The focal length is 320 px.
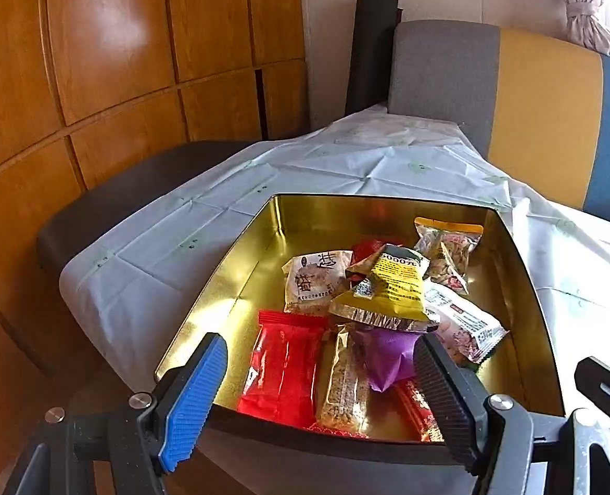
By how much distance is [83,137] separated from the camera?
0.636 m

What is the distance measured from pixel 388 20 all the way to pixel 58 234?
1272 mm

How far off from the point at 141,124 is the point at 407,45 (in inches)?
35.73

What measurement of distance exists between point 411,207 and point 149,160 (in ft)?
2.368

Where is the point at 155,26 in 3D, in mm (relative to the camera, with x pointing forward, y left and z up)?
(687, 440, 635)

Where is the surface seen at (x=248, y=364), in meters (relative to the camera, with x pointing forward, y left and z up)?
(0.259, 0.049, -0.100)

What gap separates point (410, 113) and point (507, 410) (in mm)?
1107

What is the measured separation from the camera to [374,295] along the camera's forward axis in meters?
0.228

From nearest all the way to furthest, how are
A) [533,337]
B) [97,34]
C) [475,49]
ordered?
[533,337] → [97,34] → [475,49]

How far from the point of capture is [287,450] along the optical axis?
7.86 inches

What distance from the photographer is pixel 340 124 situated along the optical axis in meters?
0.852

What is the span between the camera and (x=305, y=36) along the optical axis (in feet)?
4.279

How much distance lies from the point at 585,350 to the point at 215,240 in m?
0.460

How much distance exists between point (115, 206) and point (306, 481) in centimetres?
59.7

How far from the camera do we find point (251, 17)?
985mm

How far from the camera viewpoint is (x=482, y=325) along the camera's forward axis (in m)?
0.215

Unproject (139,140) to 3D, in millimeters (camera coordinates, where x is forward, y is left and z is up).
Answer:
(795, 476, 307)

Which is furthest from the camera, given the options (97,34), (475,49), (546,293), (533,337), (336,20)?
(336,20)

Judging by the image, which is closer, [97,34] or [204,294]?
[204,294]

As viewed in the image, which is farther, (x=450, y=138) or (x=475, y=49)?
(x=475, y=49)

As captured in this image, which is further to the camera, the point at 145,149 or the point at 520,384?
the point at 145,149

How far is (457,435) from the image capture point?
0.218 ft

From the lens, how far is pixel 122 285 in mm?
359
